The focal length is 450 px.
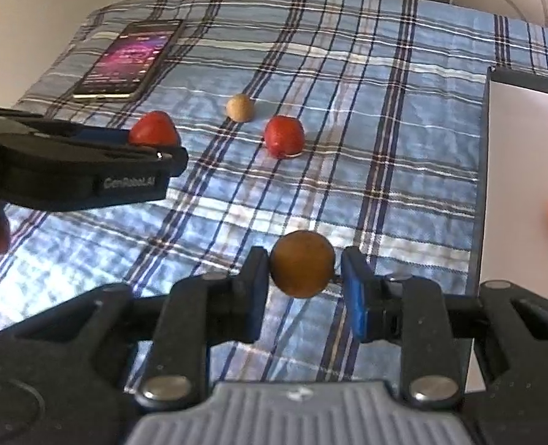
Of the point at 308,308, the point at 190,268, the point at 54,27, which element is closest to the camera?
the point at 308,308

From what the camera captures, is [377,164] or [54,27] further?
[54,27]

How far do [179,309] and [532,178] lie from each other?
0.30 m

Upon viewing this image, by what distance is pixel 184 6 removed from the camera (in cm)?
52.0

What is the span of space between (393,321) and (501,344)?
2.9 cm

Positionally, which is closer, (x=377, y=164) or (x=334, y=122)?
(x=377, y=164)

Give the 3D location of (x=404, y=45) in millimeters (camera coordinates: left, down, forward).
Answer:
(-135, -180, 432)

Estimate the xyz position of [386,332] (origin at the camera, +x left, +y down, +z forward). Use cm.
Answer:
(-2.4, 2.5, 9.6)

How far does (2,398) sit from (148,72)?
417 mm

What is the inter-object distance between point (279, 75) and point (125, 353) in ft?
1.21

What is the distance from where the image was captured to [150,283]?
26.4 centimetres

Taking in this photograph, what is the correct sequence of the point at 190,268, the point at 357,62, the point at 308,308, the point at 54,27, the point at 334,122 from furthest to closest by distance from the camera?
1. the point at 54,27
2. the point at 357,62
3. the point at 334,122
4. the point at 190,268
5. the point at 308,308

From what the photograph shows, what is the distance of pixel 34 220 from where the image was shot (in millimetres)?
307

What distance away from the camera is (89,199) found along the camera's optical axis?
16.1 cm

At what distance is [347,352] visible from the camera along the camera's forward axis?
226 millimetres

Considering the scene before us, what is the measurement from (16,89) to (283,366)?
552mm

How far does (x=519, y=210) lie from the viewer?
27.5 cm

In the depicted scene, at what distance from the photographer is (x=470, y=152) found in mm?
322

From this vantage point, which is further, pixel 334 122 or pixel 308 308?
pixel 334 122

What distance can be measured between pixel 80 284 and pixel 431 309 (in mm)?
236

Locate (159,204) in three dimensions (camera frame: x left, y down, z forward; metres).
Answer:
(0.081, -0.011, 0.315)

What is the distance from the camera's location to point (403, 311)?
83mm

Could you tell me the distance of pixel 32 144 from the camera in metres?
0.15
